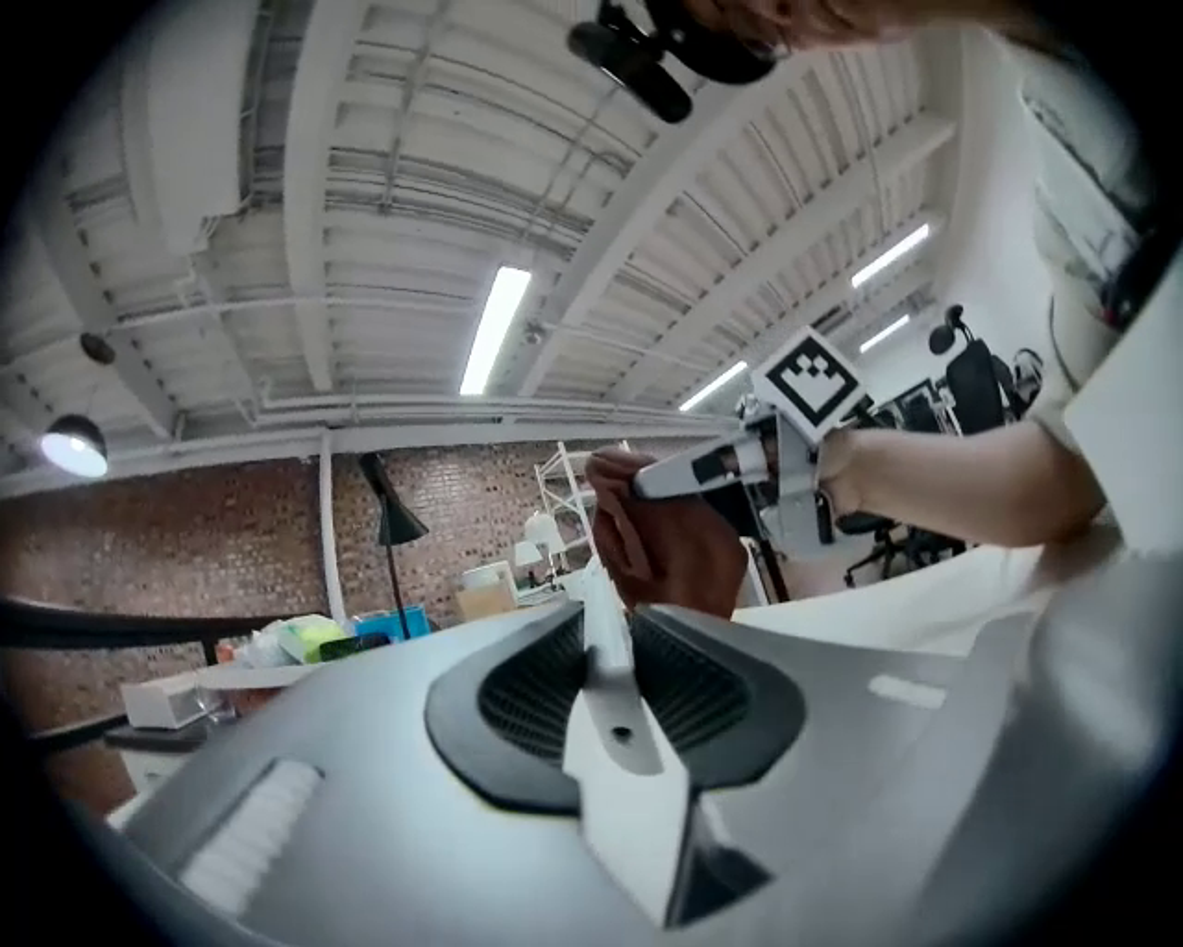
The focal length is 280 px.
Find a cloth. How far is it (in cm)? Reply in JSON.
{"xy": [662, 550], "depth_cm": 21.1}
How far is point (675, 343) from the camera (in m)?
3.184
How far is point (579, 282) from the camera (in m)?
1.918
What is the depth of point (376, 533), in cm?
203.5
